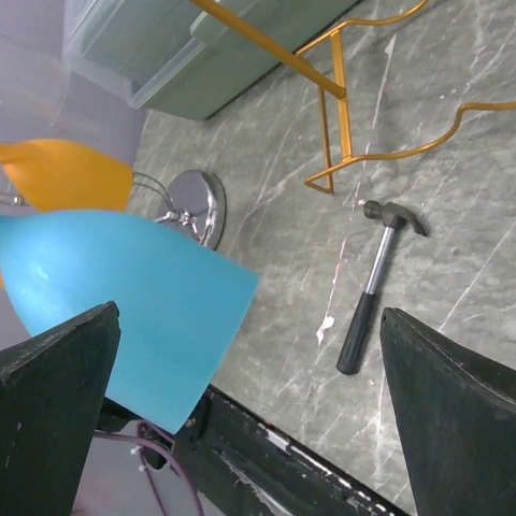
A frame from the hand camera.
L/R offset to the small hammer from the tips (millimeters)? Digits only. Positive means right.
123

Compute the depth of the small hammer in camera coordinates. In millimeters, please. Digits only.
425

